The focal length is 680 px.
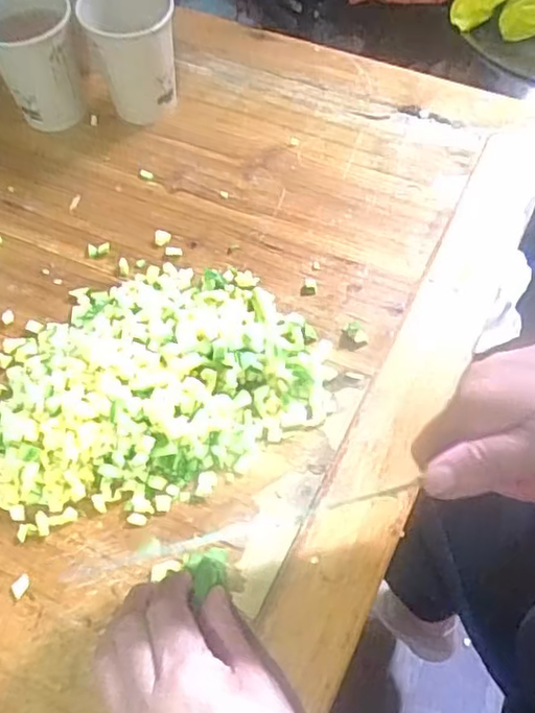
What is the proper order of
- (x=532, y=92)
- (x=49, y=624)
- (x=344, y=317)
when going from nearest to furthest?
(x=49, y=624), (x=344, y=317), (x=532, y=92)

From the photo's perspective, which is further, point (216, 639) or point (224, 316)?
point (224, 316)

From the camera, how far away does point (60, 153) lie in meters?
0.565

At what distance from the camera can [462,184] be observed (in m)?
0.533

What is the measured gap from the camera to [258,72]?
24.04 inches

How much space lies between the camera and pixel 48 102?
0.554 meters

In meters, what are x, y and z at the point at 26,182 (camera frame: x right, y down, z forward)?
(-0.193, -0.139, 0.555)

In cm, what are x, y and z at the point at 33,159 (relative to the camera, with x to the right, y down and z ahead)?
(-19.0, -16.1, 56.5)

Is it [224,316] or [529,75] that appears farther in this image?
[529,75]

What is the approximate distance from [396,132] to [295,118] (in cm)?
8.5

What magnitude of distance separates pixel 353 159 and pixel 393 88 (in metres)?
0.088

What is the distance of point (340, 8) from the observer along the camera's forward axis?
1.215 metres

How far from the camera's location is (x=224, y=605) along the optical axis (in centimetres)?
35.3

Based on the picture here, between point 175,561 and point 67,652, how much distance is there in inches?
2.91

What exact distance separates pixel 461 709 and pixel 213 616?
73.3cm

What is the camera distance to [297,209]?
20.75 inches

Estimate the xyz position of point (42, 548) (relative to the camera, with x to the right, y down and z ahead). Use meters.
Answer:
(-0.132, 0.112, 0.397)

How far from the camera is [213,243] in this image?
0.513 metres

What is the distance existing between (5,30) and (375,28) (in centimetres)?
85.3

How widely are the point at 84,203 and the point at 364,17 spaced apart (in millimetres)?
867

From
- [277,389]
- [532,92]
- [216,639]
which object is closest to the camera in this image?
[216,639]

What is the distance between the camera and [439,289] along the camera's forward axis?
48.0 cm

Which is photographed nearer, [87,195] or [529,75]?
[87,195]
